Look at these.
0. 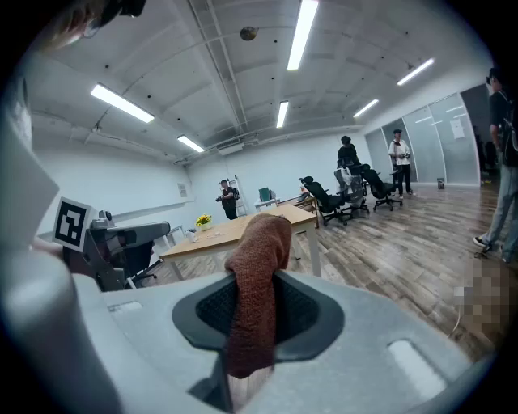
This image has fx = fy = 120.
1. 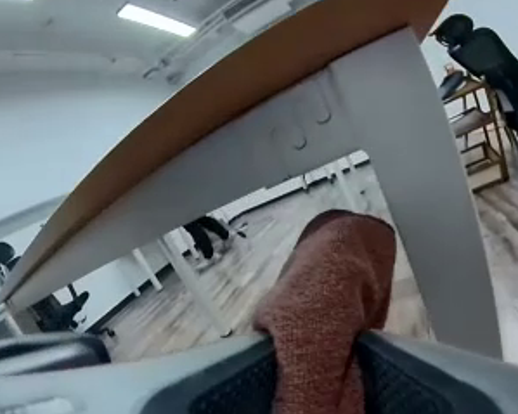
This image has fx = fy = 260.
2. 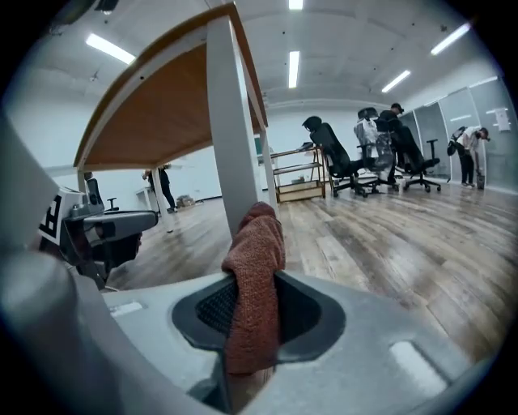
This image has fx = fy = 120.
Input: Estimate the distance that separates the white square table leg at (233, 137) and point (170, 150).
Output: Somewhere around 1.04 metres.
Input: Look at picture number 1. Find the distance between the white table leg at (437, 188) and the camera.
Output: About 0.12 metres.
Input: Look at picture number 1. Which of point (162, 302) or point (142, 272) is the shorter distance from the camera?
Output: Closer: point (162, 302)
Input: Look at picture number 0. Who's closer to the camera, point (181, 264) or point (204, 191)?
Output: Going with point (181, 264).
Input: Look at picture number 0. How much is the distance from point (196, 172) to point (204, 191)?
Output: About 0.92 metres.
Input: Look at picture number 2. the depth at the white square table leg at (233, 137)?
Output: Somewhere near 0.15 metres.
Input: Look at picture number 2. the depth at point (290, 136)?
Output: That's 3.65 metres.
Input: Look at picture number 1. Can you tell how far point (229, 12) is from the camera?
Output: That's 3.37 metres.
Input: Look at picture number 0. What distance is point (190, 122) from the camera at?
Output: I'd estimate 2.70 metres.
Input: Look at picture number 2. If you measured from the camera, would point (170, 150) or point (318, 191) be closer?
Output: It looks like point (170, 150) is nearer.
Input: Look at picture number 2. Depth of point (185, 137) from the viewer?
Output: 0.71 metres, roughly.
